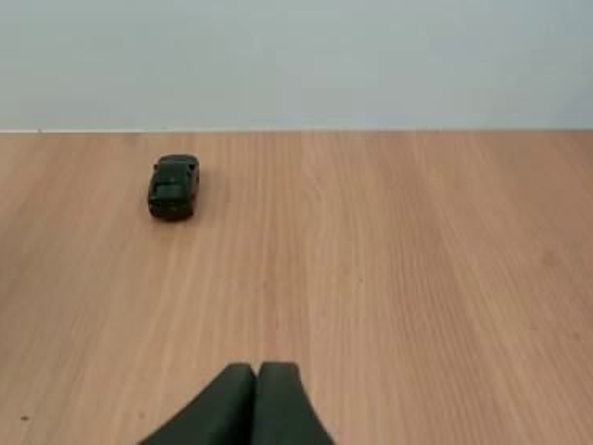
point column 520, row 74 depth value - 46.4 cm
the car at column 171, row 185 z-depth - 38.5 cm
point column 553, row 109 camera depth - 48.1 cm
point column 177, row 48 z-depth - 45.0 cm
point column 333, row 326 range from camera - 31.1 cm
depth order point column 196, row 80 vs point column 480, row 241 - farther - Point column 196, row 80
